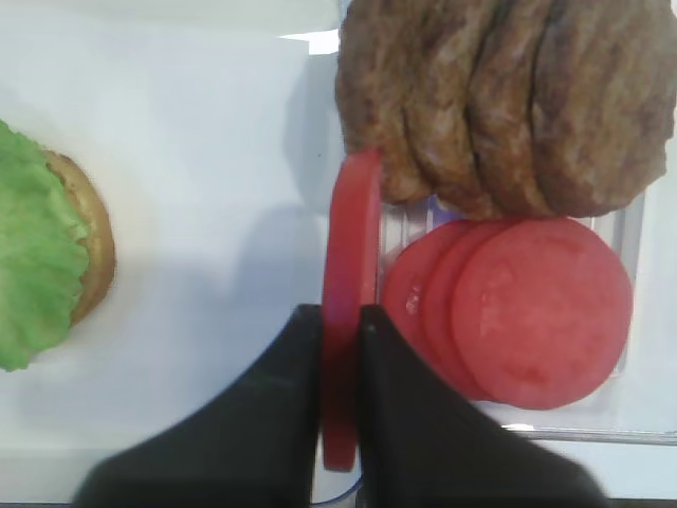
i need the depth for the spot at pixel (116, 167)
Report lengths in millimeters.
241 mm
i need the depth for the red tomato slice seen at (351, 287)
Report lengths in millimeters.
106 mm
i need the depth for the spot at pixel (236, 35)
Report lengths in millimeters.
230 mm
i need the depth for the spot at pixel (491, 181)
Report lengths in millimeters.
186 mm
